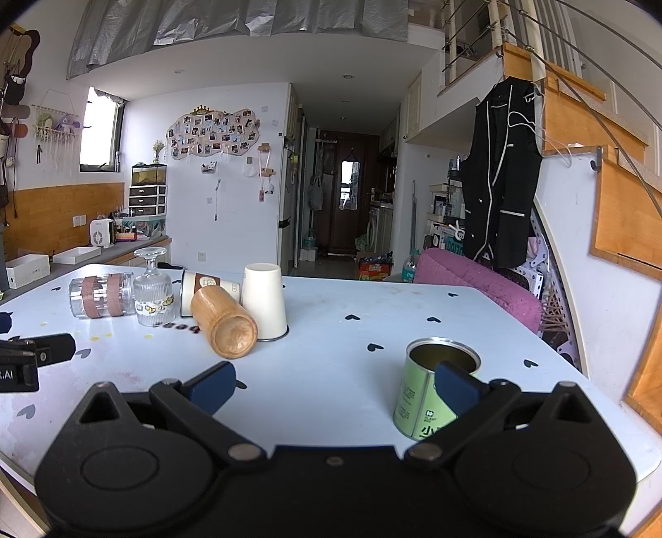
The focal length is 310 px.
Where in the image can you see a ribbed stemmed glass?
(153, 294)

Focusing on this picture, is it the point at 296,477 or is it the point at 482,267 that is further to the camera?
the point at 482,267

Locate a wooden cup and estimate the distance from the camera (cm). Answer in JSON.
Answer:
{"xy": [223, 320], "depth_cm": 36.4}

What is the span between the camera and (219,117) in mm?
2274

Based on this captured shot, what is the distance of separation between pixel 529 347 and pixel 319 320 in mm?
373

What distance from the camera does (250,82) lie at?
6.997ft

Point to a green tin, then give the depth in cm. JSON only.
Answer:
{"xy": [416, 393], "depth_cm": 25.4}

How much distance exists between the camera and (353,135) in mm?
4142

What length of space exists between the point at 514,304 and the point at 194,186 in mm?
2648

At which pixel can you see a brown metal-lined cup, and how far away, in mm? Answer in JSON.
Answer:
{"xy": [207, 291], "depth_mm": 420}

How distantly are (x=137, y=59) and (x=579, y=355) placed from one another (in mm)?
2782

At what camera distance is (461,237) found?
130.9cm

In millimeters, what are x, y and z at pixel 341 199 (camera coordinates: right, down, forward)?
(58, -1299, 4467)

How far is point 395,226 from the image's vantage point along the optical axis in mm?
2644

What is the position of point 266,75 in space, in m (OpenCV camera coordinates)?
(-0.581, -1.709, 2.013)

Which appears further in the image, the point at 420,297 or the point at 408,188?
the point at 408,188

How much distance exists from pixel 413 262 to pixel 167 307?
80.16 inches

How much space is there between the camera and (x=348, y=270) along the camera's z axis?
3.85 m

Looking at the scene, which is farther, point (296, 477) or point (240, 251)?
point (240, 251)

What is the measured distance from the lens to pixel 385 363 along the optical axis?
0.40m

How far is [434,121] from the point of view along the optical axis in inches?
61.48

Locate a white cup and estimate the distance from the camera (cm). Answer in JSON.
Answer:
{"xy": [264, 301], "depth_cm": 43.1}
